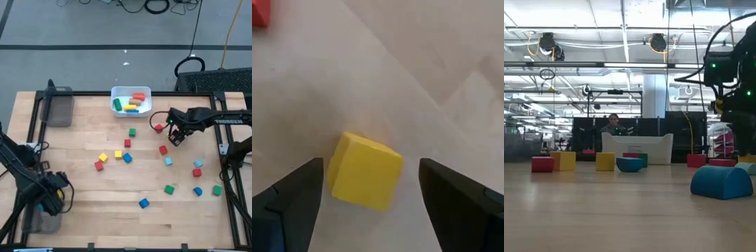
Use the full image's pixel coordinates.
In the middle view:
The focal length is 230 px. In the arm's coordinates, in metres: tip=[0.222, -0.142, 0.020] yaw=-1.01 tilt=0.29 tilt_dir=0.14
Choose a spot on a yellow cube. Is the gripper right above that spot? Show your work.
Yellow cube: pixel (364, 171)
Spot straight below the gripper: (370, 165)
Offset right in the picture ≈ -0.004 m
Offset up in the picture ≈ -0.004 m
Picture right, in the arm's axes = (cos(yaw), sin(yaw)) = (cos(-1.01), sin(-1.01)) = (0.532, -0.847)
Picture up, in the arm's axes = (-sin(yaw), cos(yaw)) = (0.847, 0.532)
Move = offset right * picture right + offset up * picture up = -0.004 * (0.532, -0.847) + (-0.004) * (0.847, 0.532) = (-0.006, 0.001) m
New position = tip + move = (0.222, -0.142) + (-0.006, 0.001) = (0.216, -0.141) m
Distance to move = sqrt((-0.006)^2 + 0.001^2) = 0.006 m
Lined up (within 0.02 m)? 0.006 < 0.02, so yes
